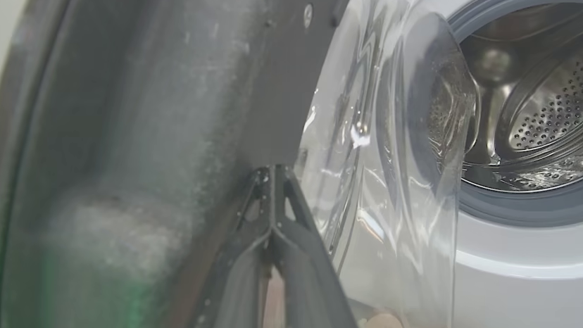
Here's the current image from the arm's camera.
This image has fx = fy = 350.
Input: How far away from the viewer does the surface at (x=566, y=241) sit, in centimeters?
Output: roughly 51.3 cm
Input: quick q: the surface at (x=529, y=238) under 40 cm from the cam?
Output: nope
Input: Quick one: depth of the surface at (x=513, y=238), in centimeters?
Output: roughly 54.0 cm
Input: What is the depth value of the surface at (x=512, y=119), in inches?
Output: roughly 31.9 in
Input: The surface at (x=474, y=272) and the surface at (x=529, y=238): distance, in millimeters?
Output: roughly 98 mm
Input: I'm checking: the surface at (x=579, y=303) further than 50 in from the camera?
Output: nope
